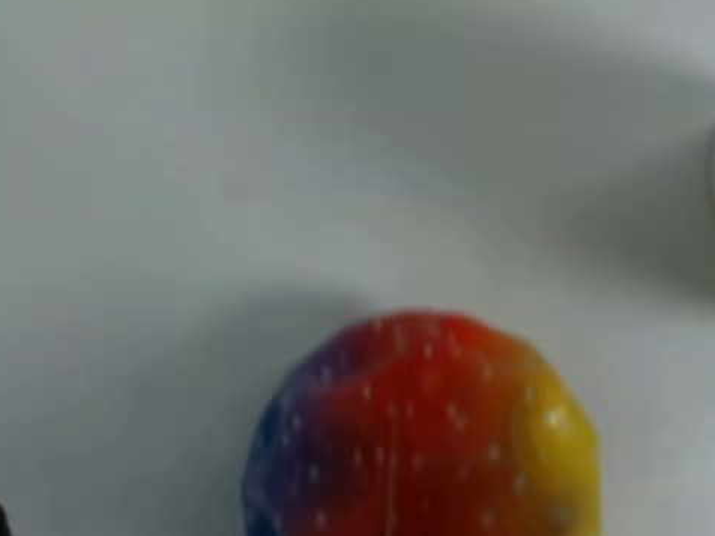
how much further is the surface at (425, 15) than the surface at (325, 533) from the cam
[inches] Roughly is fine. Along the optical axis, the surface at (425, 15) lies beyond the surface at (325, 533) by 3 inches.
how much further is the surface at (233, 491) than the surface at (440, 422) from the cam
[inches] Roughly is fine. Along the optical axis, the surface at (233, 491) lies beyond the surface at (440, 422) by 2 inches.
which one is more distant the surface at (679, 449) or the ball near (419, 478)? Comparing how far the surface at (679, 449) and the ball near (419, 478) are from the camera, the farther is the surface at (679, 449).
